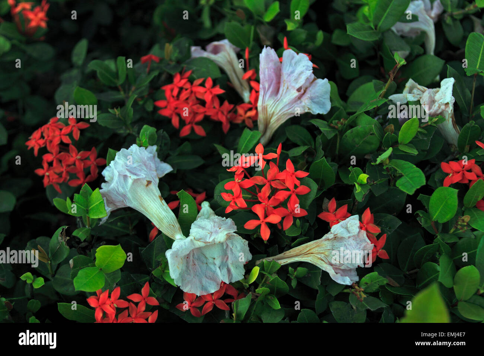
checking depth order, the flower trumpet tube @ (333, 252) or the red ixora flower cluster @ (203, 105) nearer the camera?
The flower trumpet tube is closest.
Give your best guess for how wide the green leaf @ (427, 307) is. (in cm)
Around 2.3 cm across.
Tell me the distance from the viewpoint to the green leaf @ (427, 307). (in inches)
Close to 11.3 in.
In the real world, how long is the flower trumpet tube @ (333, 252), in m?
Best guess, 0.081 m.
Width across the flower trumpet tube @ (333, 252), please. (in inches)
Best guess: 1.5 in.
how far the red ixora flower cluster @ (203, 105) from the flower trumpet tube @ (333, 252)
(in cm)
roughly 19.0 cm
